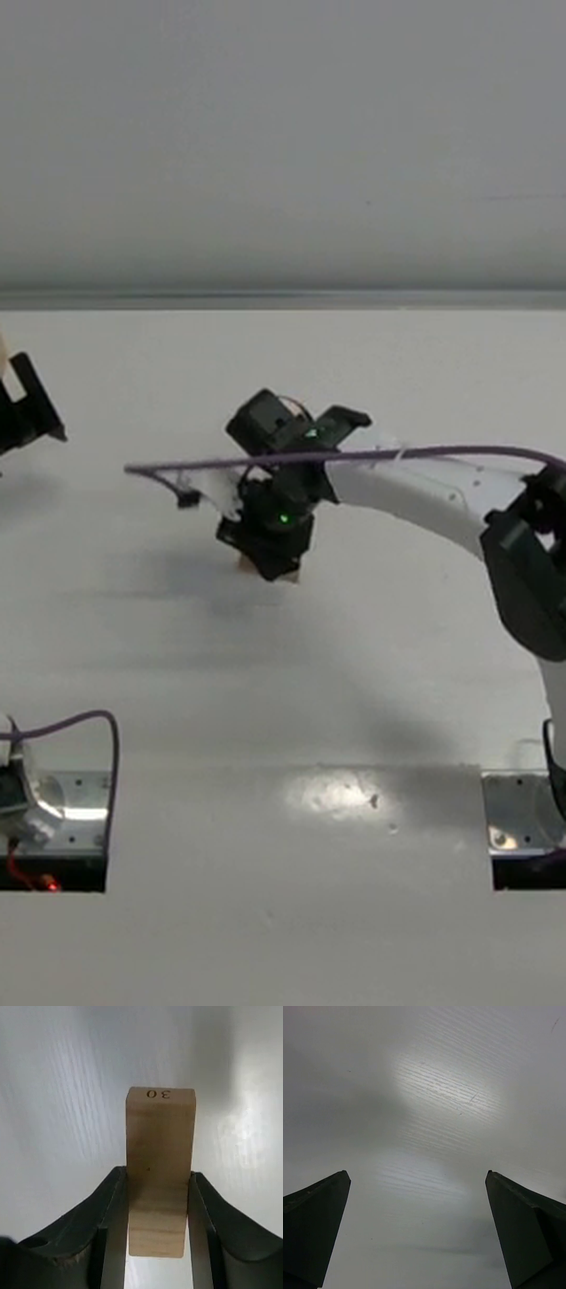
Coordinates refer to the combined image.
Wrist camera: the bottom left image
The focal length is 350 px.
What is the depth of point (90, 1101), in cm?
19.5
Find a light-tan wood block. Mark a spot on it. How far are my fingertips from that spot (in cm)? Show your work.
Where the fingertips would meet: pixel (156, 1180), depth: about 14.9 cm
Light-tan wood block: pixel (160, 1151), depth: about 12.5 cm
Ahead = object depth - fingertip depth = 12.5 - 14.9 = -2.4 cm
Right of the fingertips: about 0.2 cm
Down from the fingertips: about -1.3 cm
Distance = sqrt(ahead^2 + right^2 + down^2) = sqrt((-2.4)^2 + 0.2^2 + (-1.3)^2) = 2.7 cm
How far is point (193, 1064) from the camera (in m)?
0.180
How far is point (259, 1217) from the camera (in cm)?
21.6
